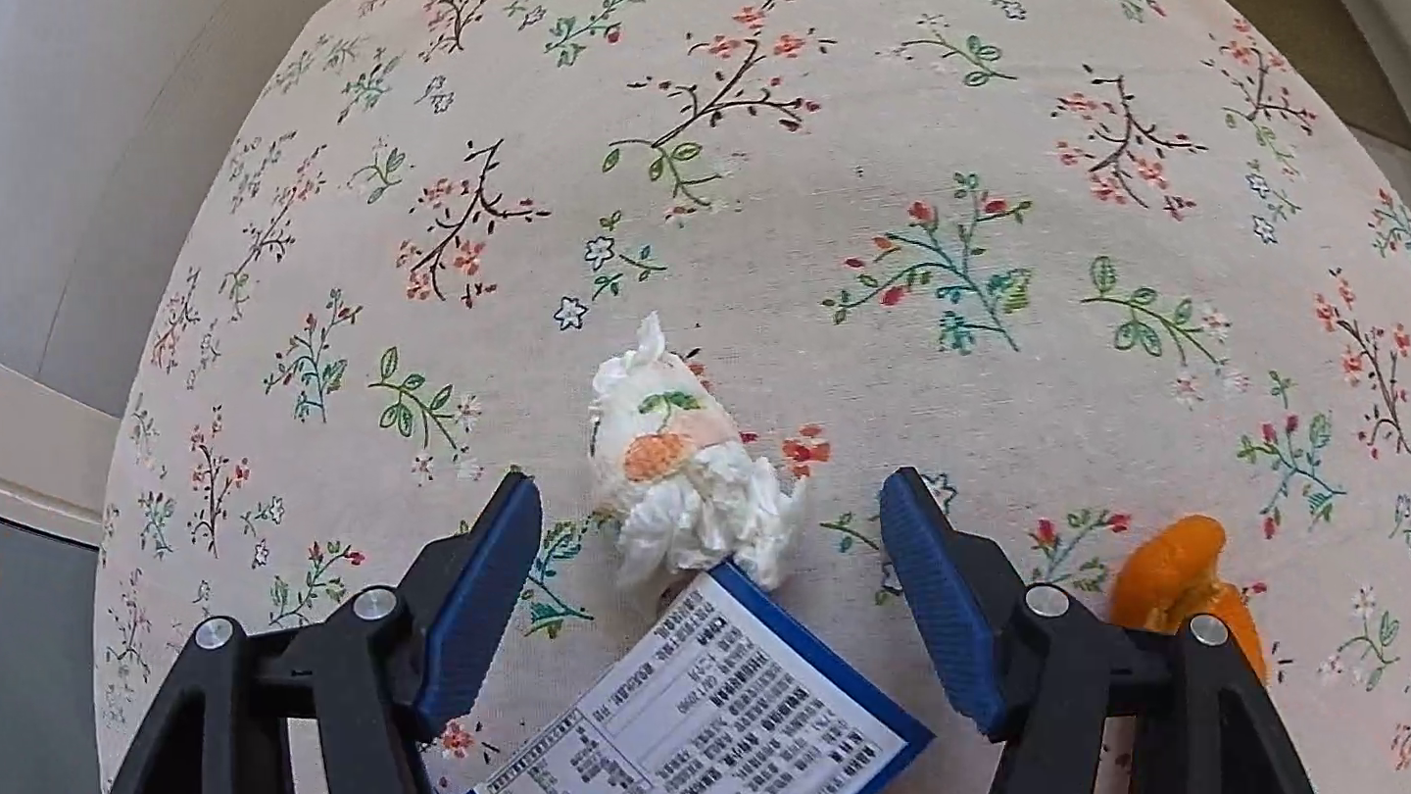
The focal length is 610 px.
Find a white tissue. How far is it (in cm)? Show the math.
Pixel: (676, 476)
Opposite edges: (592, 399), (757, 583)
Size in the image = √((757 − 592)² + (583 − 399)²) = 247 px
Actual size ≈ 5.1 cm
Depth = focal length × actual size ÷ size in the image = 610 × 5.1 ÷ 247 = 12.6 cm
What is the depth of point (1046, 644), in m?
0.065
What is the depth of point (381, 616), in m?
0.066
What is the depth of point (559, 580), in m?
0.135
